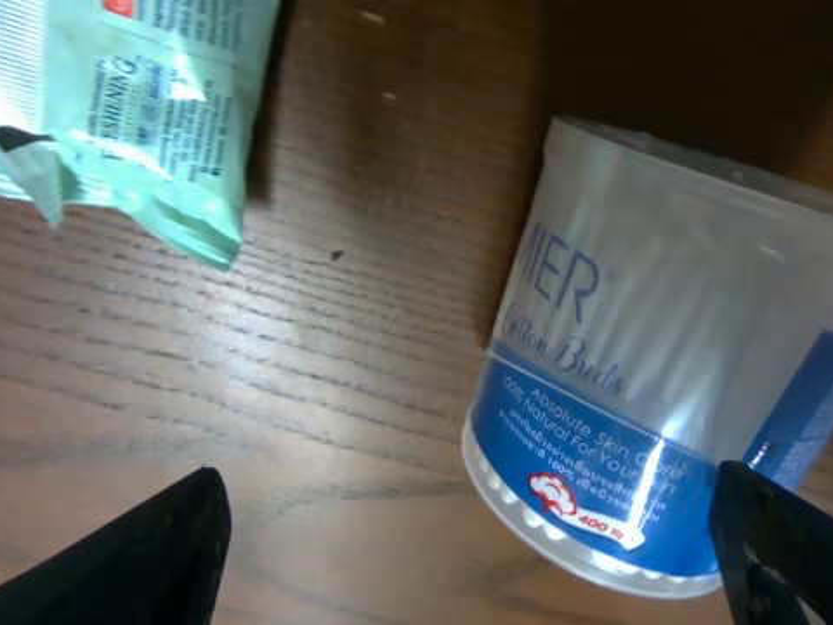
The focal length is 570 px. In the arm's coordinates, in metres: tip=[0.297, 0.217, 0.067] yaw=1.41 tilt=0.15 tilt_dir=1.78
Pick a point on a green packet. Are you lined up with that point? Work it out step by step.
Green packet: pixel (85, 98)
Where the gripper would land: (422, 326)
Gap right in the picture ≈ -0.068 m
Gap up in the picture ≈ 0.066 m
Picture right, in the arm's axes = (cos(yaw), sin(yaw)) = (cos(1.41), sin(1.41)) = (0.160, 0.987)
Picture up, in the arm's axes = (-sin(yaw), cos(yaw)) = (-0.987, 0.160)
Move = gap right * picture right + gap up * picture up = -0.068 * (0.160, 0.987) + 0.066 * (-0.987, 0.160) = (-0.076, -0.057) m
Goal = tip + move = (0.297, 0.217) + (-0.076, -0.057) = (0.221, 0.160) m
Length of the move = sqrt((-0.076)^2 + (-0.057)^2) = 0.095 m
Lined up (within 0.02 m)? 0.095 >= 0.02, so no
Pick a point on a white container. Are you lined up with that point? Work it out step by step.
White container: pixel (721, 289)
Where the gripper would land: (422, 326)
Gap right in the picture ≈ 0.053 m
Gap up in the picture ≈ 0.032 m
Picture right, in the arm's axes = (cos(yaw), sin(yaw)) = (cos(1.41), sin(1.41)) = (0.160, 0.987)
Picture up, in the arm's axes = (-sin(yaw), cos(yaw)) = (-0.987, 0.160)
Move = gap right * picture right + gap up * picture up = 0.053 * (0.160, 0.987) + 0.032 * (-0.987, 0.160) = (-0.023, 0.057) m
Goal = tip + move = (0.297, 0.217) + (-0.023, 0.057) = (0.274, 0.274) m
Length of the move = sqrt((-0.023)^2 + 0.057^2) = 0.061 m
Lined up (within 0.02 m)? 0.061 >= 0.02, so no
